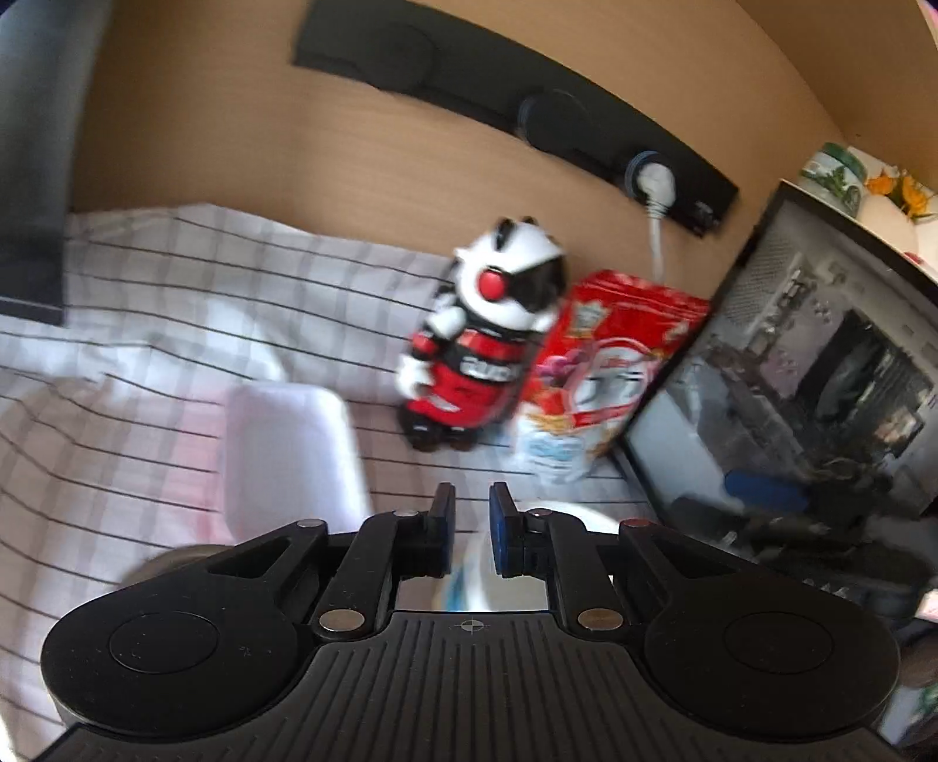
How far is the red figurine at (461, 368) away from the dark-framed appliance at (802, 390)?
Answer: Close to 34.4 cm.
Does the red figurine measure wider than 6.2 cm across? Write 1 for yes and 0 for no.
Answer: 1
